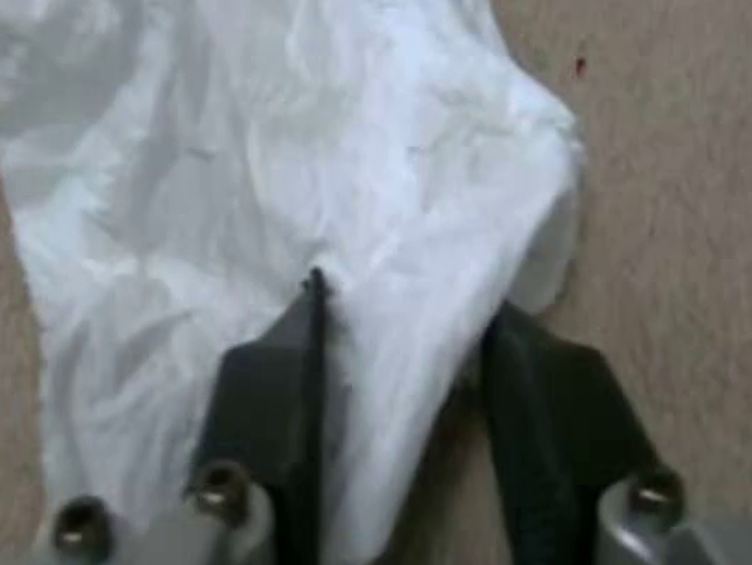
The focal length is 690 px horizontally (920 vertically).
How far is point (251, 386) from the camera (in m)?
0.100
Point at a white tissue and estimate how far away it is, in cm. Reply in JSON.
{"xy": [251, 81], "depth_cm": 14.2}
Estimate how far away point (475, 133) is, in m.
0.136
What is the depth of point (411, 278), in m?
0.124
